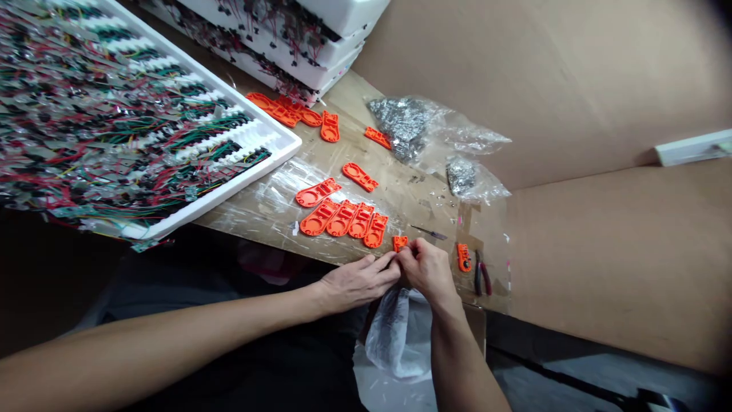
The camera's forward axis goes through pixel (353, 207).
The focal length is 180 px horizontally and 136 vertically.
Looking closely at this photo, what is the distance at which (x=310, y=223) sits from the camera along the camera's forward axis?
0.30 metres

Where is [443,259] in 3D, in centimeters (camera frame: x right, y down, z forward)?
(15.3, 11.6, 30.6)

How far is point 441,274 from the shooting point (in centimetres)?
28.9

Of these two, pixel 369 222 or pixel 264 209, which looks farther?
pixel 369 222

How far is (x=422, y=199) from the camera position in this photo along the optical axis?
47.0 cm

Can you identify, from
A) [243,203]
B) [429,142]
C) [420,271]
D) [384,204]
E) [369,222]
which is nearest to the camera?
[243,203]

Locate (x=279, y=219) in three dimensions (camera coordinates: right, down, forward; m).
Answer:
(-0.114, 0.024, 0.278)

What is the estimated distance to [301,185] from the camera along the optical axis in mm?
310

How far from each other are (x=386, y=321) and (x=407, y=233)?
15.86 inches

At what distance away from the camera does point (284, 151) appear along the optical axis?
0.874 ft

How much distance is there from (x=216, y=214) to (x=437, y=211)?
1.574 ft

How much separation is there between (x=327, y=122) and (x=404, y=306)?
2.239 feet

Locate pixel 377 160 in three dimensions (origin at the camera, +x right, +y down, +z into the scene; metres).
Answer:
(0.057, -0.144, 0.422)

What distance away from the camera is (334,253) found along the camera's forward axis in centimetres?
30.8

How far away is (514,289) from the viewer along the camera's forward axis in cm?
56.3

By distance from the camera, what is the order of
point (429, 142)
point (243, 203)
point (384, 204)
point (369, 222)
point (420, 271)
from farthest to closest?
1. point (429, 142)
2. point (384, 204)
3. point (369, 222)
4. point (420, 271)
5. point (243, 203)

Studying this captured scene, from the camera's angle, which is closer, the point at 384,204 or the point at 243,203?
the point at 243,203

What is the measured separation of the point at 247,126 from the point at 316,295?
1.129 ft

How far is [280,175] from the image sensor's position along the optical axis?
0.30 meters

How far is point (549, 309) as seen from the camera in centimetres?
49.5

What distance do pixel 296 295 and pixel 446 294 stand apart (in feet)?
0.75

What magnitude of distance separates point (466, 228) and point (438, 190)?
0.585ft

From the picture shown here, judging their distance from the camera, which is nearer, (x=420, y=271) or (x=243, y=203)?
(x=243, y=203)
